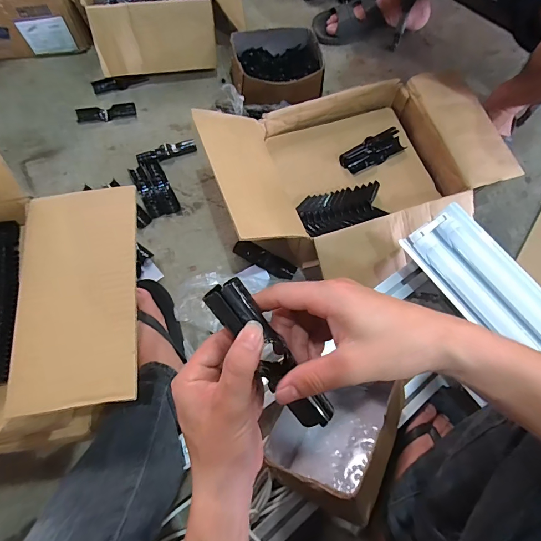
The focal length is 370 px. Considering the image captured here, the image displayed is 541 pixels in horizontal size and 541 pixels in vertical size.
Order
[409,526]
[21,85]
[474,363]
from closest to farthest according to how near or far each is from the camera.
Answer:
[474,363], [409,526], [21,85]

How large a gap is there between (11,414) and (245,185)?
42.7 centimetres

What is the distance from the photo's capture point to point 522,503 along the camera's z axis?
319mm

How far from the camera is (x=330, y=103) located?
0.75 metres

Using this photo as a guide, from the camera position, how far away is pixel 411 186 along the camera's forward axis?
74.1 cm

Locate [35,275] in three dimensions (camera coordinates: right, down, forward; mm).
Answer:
(-274, 5, 432)

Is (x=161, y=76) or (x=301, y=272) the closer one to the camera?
(x=301, y=272)

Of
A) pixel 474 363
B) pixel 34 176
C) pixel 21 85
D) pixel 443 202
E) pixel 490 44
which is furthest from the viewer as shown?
pixel 490 44

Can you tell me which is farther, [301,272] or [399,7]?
[399,7]

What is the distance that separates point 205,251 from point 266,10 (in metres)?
0.75

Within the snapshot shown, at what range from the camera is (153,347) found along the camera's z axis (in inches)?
23.53

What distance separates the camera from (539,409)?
24.1 cm

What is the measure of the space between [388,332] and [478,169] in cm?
60.6

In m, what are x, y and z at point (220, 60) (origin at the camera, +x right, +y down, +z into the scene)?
(-0.128, -0.535, 0.943)

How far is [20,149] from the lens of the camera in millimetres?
745

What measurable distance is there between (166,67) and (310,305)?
854 mm

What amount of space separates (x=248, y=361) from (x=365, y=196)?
0.52 meters

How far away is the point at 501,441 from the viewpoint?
376 mm

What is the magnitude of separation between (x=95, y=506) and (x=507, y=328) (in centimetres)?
53.7

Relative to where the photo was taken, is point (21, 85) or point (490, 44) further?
point (490, 44)

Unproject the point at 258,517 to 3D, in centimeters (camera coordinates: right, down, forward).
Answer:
(-1.9, 37.1, 55.7)

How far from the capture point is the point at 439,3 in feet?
3.30

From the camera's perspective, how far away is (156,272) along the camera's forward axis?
73.0 cm
